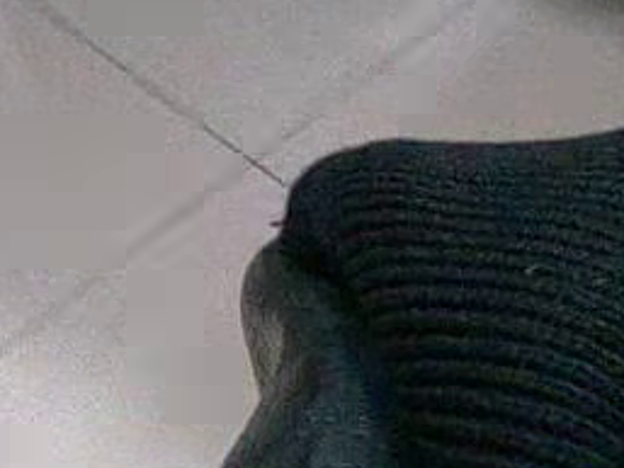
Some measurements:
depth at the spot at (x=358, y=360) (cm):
6.8
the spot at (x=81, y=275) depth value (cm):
102.2
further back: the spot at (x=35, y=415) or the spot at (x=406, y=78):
spot at (x=406, y=78)
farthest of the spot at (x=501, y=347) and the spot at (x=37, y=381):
spot at (x=37, y=381)
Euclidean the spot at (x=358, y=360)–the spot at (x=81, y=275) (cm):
98.3
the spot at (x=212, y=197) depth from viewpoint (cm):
106.1
